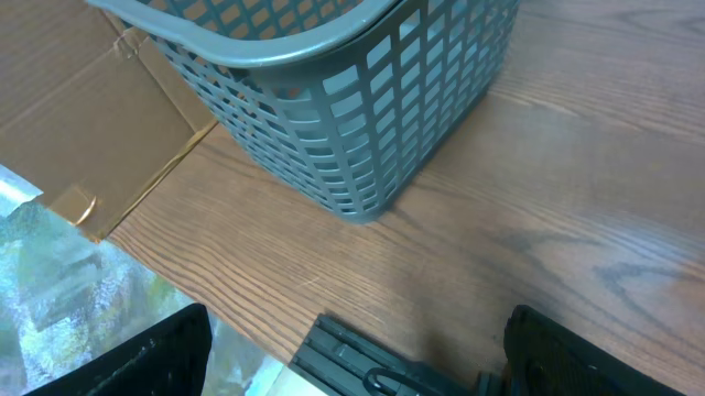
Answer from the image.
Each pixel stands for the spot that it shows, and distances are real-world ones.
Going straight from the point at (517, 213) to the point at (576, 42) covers 335mm.
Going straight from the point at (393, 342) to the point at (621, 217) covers 283mm.
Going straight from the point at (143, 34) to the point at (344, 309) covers 432mm.
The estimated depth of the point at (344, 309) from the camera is 391mm.
